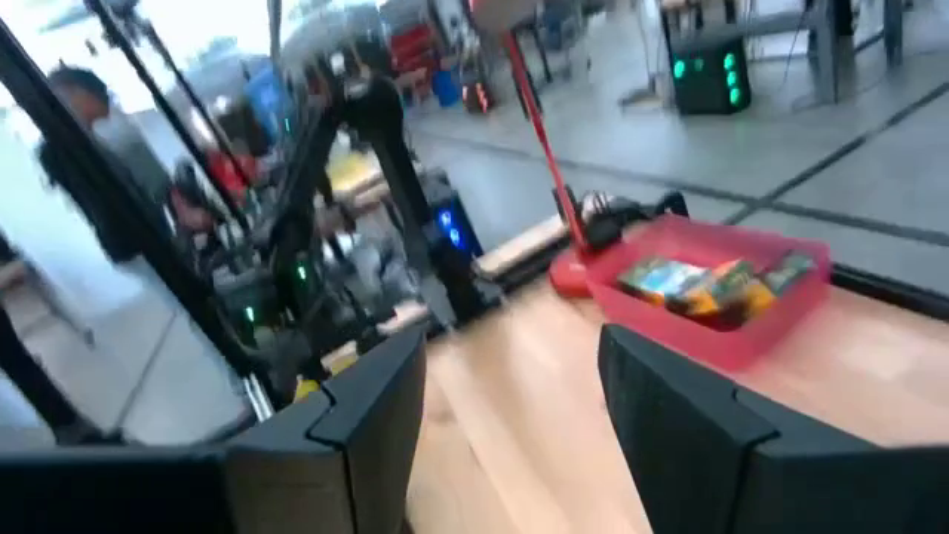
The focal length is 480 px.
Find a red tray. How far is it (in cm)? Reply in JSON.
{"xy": [690, 242], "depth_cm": 72.8}
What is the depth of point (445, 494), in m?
0.555
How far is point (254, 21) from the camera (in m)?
4.576
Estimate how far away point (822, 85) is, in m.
3.055
